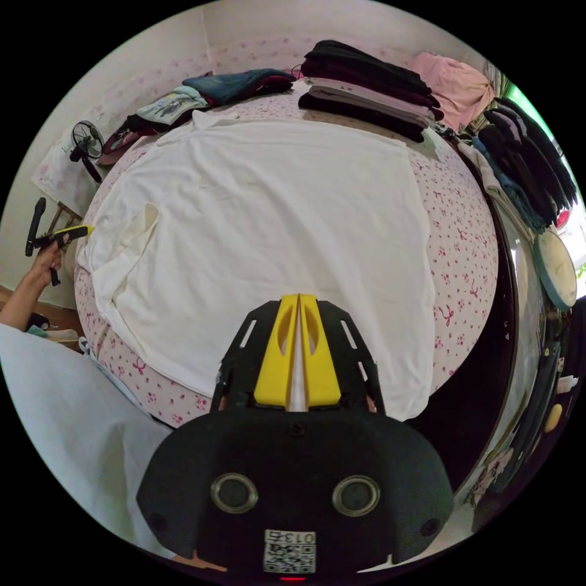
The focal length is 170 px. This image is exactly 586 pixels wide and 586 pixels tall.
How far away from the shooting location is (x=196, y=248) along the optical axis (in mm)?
189

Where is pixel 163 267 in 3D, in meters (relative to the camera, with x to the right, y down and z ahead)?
(-0.173, -0.041, 0.185)

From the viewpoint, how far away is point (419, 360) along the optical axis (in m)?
0.163

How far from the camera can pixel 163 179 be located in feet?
0.736

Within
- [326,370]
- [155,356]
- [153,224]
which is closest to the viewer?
[326,370]

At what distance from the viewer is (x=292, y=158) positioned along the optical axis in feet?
0.738

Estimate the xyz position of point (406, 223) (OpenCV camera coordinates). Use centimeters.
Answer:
(15.8, -10.5, 19.9)

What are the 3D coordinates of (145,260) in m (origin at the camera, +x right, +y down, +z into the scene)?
(-0.216, -0.054, 0.187)

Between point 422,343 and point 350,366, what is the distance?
16.2cm

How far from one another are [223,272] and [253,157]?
0.702 ft

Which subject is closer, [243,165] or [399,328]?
[399,328]

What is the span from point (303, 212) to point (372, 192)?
115 mm

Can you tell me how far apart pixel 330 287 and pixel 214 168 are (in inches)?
10.81

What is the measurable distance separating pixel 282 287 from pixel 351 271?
78 mm

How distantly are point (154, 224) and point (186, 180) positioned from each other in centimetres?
9.7

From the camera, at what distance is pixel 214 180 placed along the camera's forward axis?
0.215 m

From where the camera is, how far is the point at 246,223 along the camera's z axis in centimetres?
19.6

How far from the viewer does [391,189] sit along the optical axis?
0.213 metres

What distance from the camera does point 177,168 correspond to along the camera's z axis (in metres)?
0.230

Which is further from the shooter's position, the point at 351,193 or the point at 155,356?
the point at 351,193

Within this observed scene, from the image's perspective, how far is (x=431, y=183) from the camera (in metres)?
0.224

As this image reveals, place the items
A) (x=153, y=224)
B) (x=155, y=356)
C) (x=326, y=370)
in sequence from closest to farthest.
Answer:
(x=326, y=370), (x=155, y=356), (x=153, y=224)

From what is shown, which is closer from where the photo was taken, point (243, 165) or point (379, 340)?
point (379, 340)
